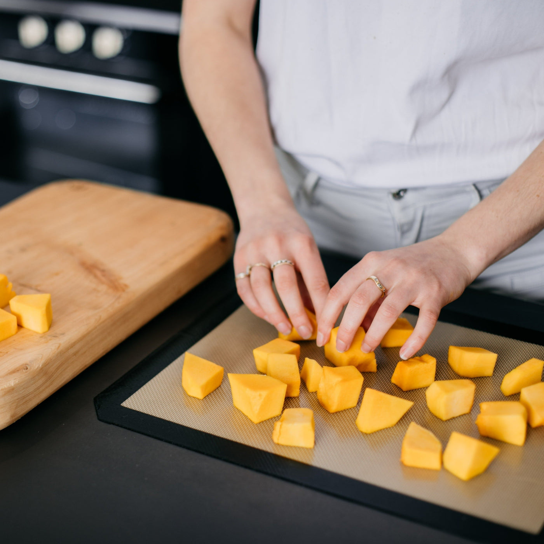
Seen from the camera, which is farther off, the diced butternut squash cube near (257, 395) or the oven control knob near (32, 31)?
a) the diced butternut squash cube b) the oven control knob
b
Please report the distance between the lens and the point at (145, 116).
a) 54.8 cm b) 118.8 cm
b
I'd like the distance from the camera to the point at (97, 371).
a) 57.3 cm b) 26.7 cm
a
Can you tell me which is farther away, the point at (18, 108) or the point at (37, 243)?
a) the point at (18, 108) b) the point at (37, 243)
a
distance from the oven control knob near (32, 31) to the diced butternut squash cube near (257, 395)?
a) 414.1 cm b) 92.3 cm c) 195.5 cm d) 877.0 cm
b
